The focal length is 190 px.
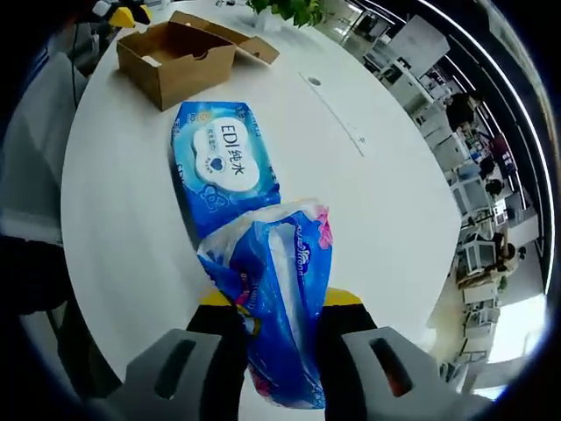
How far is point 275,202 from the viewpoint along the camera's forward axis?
206 mm

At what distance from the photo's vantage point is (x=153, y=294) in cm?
15.7

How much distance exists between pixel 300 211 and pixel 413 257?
0.378 metres

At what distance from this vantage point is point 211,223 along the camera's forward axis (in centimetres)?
17.3

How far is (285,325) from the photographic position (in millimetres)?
66

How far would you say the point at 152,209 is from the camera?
0.618 feet

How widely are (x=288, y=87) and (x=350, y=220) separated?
321mm

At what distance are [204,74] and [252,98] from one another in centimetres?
10.6

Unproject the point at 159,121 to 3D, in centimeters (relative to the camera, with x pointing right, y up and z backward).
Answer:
(-19.5, 13.7, -22.6)

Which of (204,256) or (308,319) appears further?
(204,256)

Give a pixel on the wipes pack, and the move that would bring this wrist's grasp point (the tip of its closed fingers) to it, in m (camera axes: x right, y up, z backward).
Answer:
(223, 167), offset (-0.076, 0.100, -0.070)

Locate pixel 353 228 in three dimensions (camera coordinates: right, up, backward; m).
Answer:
(0.118, -0.035, -0.286)

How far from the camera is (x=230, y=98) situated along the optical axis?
29.0 centimetres

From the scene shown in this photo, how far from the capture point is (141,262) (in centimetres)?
16.3

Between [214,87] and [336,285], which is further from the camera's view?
[214,87]

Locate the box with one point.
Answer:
(175, 57)

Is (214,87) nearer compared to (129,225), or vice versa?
(129,225)

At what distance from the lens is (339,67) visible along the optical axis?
0.548 m

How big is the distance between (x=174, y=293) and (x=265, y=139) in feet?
0.837

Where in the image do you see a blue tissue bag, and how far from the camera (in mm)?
[276,294], 73 mm
